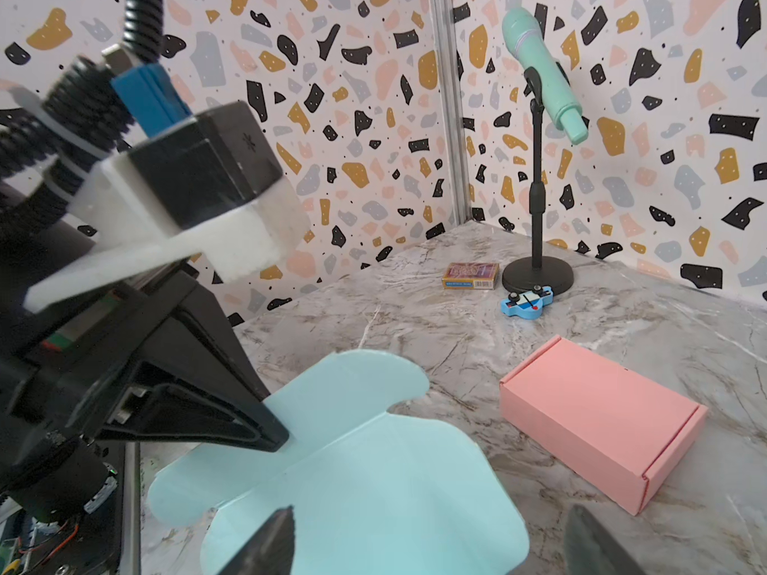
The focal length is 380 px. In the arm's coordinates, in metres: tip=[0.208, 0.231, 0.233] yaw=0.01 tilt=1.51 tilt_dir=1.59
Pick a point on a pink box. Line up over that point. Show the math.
Pink box: pixel (607, 421)
Going straight down, the gripper lands: below the picture
Offset right in the picture ≈ 0.138 m
Offset up in the picture ≈ 0.183 m
Picture right, in the arm's axes = (cos(yaw), sin(yaw)) = (cos(0.01), sin(0.01)) = (1.000, 0.010)
Picture up, in the arm's axes = (-sin(yaw), cos(yaw)) = (-0.010, 1.000)
Move = offset right × picture right + offset up × picture up = 0.138 × (1.000, 0.010) + 0.183 × (-0.010, 1.000) = (0.136, 0.184) m
Goal = tip + move = (0.208, 0.231) + (0.136, 0.184) = (0.344, 0.415) m
Length of the move = √(0.136² + 0.184²) = 0.229 m
Already lined up (within 0.02 m)? 0.229 ≥ 0.02, so no
